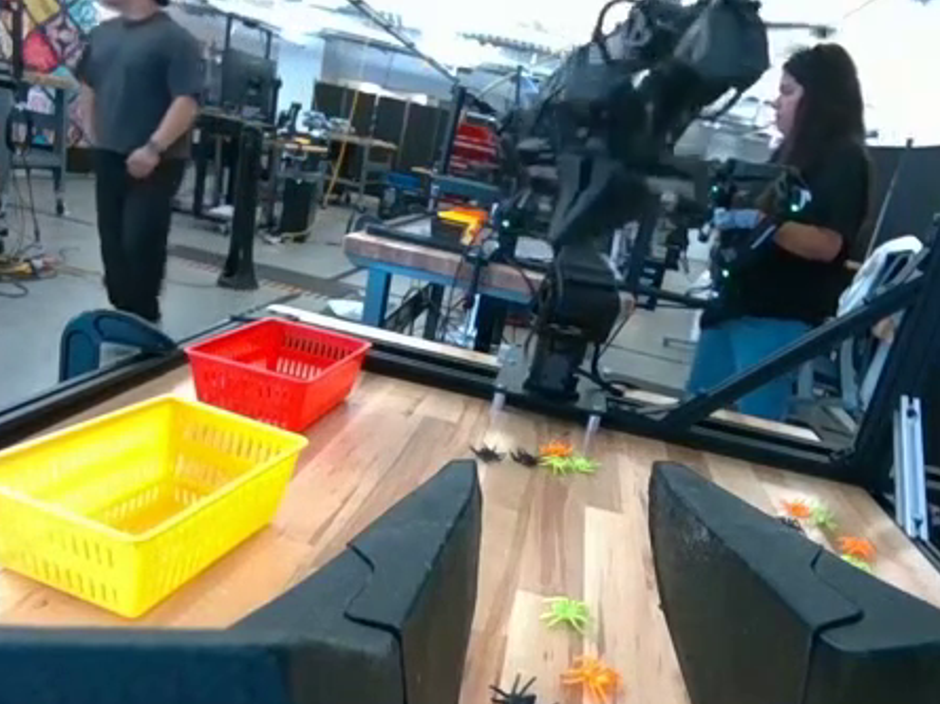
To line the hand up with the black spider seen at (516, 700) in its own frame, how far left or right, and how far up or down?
left by 0.7 centimetres, down by 21.7 centimetres

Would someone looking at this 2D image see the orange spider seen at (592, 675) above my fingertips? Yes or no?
no

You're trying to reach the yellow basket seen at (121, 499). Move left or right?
left

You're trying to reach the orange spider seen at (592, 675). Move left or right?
right

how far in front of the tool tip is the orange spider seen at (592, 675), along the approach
about 20.1 centimetres

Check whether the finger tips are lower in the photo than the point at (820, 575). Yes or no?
no

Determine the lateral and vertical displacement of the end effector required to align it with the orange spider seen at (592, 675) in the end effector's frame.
right by 3.5 centimetres, down by 22.6 centimetres

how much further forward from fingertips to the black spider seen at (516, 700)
about 17.3 centimetres

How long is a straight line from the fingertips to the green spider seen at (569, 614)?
about 34.0 centimetres

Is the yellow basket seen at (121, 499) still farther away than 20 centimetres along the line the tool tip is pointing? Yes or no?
yes

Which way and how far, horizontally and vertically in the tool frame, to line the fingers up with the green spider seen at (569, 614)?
right by 2.6 centimetres, down by 22.7 centimetres

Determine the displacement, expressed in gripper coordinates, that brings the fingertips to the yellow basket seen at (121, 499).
left by 25.5 centimetres, down by 16.3 centimetres, forward by 27.9 centimetres

